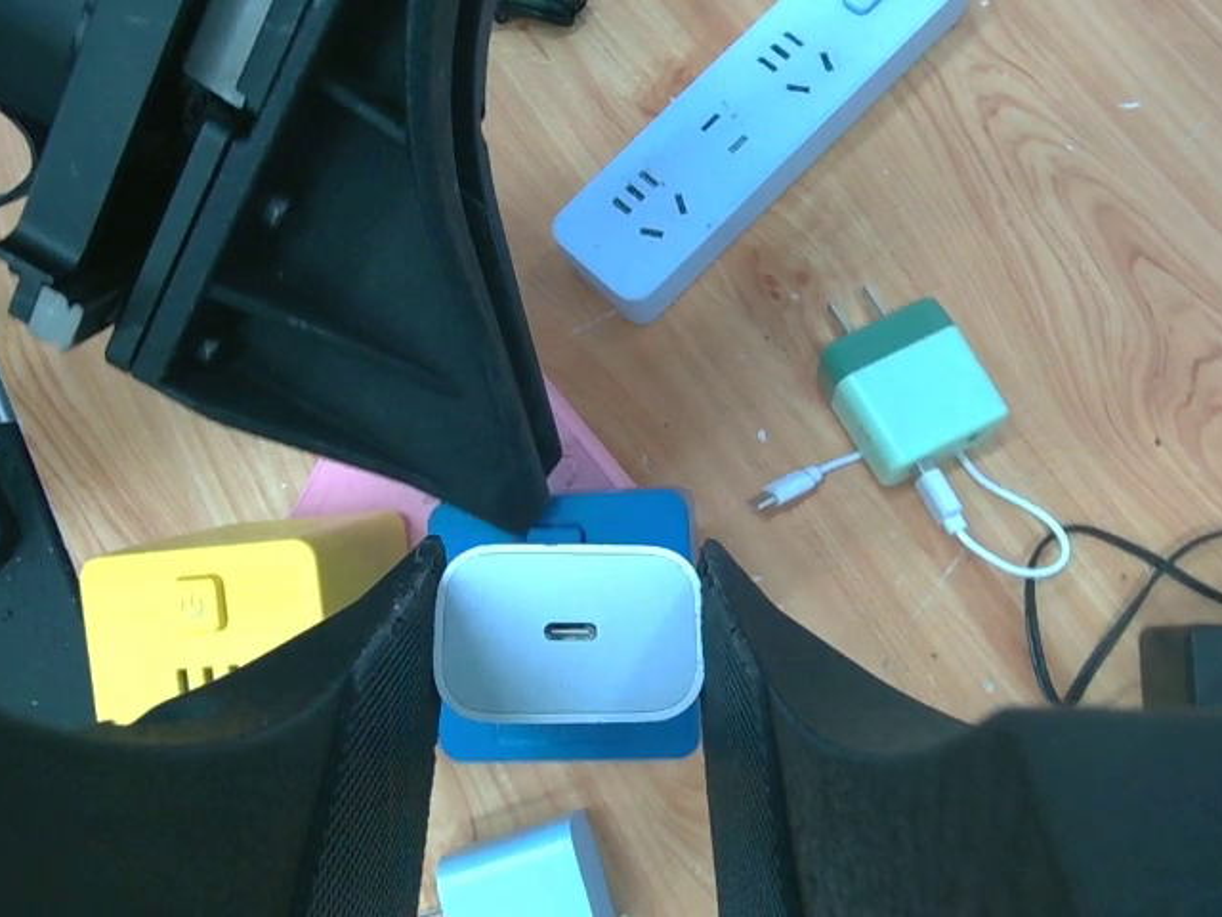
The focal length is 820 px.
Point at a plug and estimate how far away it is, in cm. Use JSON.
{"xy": [919, 405], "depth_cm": 24.2}
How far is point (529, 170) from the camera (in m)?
0.307
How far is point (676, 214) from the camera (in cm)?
26.6
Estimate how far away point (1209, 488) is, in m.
0.254
